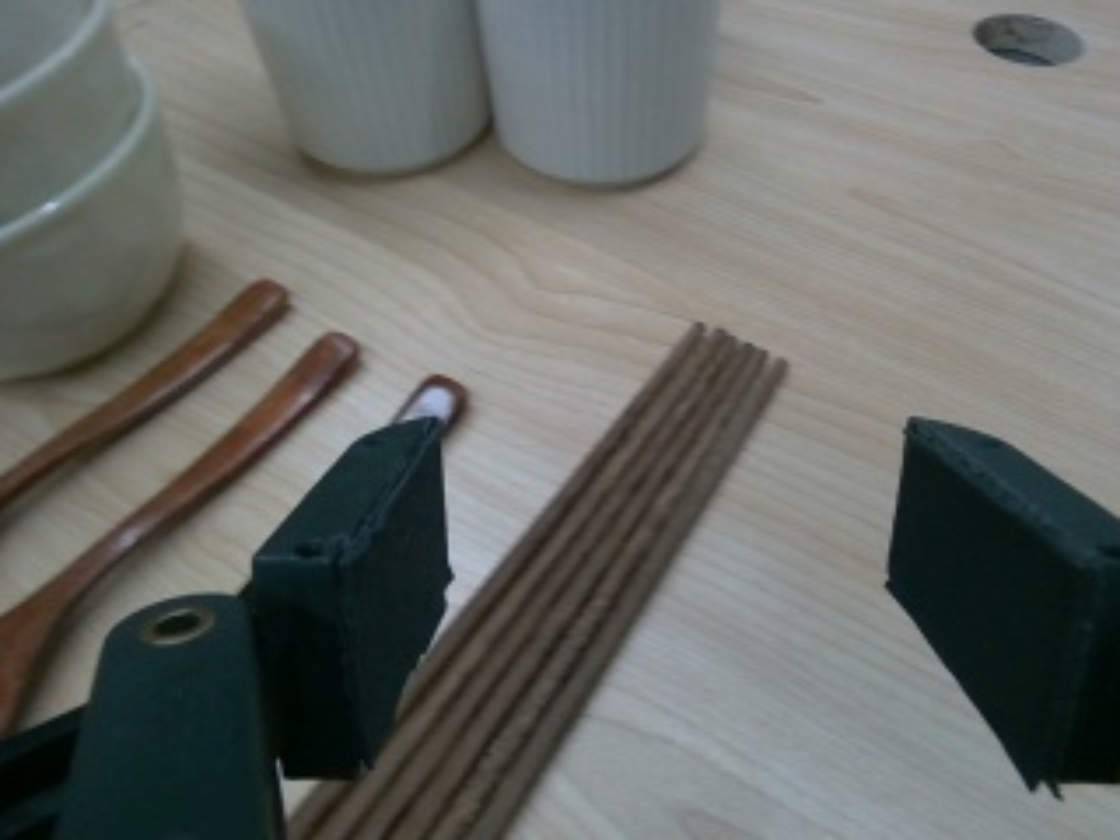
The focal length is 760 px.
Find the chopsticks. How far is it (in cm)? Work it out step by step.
Pixel: (600, 540)
Edges: (499, 568), (613, 661)
Size in pixels = √((613 - 499)² + (661 - 568)²) = 147 px
Real size ≈ 3.7 cm
Distance = focal length · real size / size in pixels = 760 · 3.7 / 147 = 19.1 cm
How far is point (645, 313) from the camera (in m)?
0.252
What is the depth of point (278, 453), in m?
0.220
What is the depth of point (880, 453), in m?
0.217
